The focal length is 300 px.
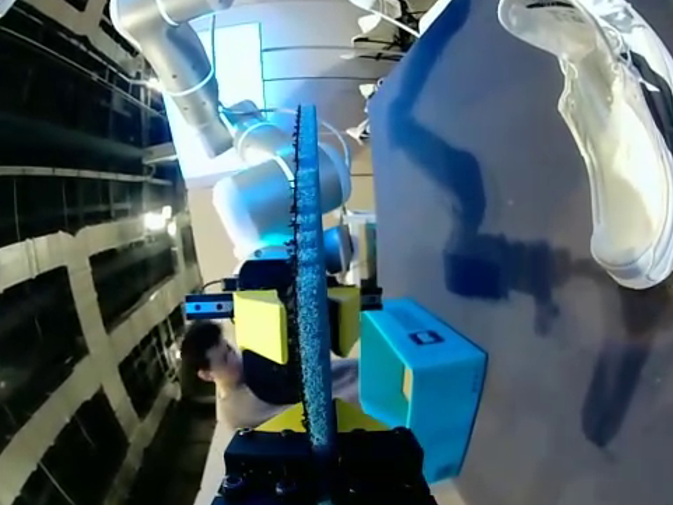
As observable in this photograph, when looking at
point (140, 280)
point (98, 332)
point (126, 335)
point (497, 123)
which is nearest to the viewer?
point (497, 123)

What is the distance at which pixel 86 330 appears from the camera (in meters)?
2.884

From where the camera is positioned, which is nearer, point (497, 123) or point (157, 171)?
point (497, 123)

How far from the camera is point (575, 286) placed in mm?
251

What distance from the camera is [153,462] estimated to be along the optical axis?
10.756 ft

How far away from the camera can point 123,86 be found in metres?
3.617

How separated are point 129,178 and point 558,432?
5653mm

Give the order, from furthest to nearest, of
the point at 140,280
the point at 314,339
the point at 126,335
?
1. the point at 140,280
2. the point at 126,335
3. the point at 314,339

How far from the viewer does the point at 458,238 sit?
519 millimetres

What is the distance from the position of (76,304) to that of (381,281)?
409.2cm

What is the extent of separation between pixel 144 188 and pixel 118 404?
3.815 m

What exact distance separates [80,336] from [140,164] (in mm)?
3167

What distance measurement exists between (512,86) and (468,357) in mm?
418

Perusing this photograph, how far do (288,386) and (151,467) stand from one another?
538.5cm

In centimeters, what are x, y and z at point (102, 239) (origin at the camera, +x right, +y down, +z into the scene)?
(-353.3, -31.1, 348.2)

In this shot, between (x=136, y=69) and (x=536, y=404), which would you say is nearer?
(x=536, y=404)

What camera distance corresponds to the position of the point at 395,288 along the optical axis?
88.7 centimetres

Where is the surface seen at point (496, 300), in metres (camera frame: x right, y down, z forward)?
(0.249, 0.067, 0.408)

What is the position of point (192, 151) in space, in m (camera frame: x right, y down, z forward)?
(-0.986, -0.728, 1.809)

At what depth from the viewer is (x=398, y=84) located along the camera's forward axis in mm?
706

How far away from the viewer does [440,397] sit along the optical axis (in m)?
0.413

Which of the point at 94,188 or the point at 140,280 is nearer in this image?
the point at 94,188

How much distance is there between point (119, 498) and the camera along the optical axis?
7.303 feet
